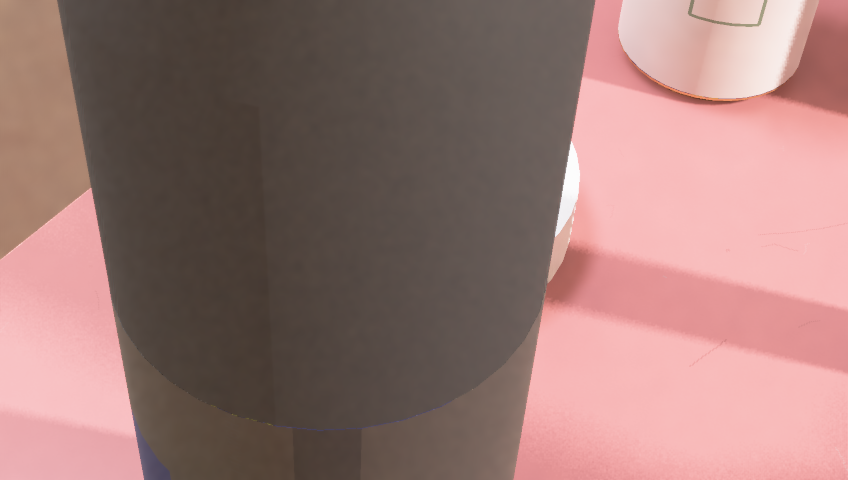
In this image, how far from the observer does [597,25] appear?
0.580m

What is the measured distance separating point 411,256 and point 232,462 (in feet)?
0.226

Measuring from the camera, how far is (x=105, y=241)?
25.2 centimetres

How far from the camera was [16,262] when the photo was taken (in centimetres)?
48.0

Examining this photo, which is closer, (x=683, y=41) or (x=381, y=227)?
(x=381, y=227)

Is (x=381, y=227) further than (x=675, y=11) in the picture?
No

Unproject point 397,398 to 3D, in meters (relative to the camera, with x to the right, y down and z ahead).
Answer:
(-0.005, 0.028, 0.250)

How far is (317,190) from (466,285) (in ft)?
0.128

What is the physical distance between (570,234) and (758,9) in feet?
0.361

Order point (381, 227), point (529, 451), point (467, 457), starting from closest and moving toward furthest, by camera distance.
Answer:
point (381, 227)
point (467, 457)
point (529, 451)

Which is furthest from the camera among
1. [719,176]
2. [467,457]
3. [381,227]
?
[719,176]

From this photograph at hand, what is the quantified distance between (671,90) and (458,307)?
0.335 metres

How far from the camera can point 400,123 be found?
0.657 feet

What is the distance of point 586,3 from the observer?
0.215 meters

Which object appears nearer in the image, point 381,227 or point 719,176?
point 381,227

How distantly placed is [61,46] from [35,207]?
0.126 metres

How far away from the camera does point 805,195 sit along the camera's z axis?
51.9 cm

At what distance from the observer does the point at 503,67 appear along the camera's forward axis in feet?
0.666

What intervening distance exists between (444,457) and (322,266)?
2.65 inches

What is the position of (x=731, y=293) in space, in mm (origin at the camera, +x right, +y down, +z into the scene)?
(106, 18, 485)

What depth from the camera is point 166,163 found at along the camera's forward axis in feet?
0.698

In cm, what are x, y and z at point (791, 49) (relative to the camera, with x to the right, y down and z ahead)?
(14.1, -7.3, 53.9)

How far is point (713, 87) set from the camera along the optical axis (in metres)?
0.542
